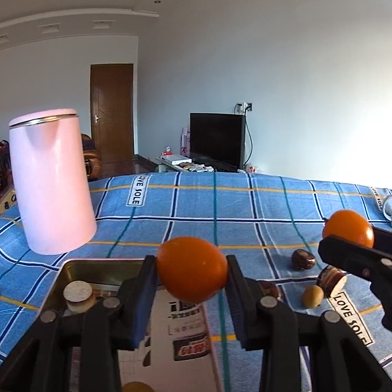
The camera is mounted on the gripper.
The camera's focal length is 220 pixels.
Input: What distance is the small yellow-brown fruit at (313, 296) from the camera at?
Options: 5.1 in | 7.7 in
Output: 7.7 in
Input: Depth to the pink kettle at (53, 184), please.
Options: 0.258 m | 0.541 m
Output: 0.258 m
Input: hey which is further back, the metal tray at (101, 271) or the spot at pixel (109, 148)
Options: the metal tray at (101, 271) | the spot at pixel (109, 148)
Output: the spot at pixel (109, 148)
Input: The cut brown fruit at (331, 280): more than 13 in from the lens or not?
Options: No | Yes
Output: No
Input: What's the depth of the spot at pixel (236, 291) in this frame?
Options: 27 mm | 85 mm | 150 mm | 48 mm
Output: 85 mm
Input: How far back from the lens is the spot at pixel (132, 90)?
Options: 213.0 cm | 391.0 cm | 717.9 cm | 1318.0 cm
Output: 391.0 cm
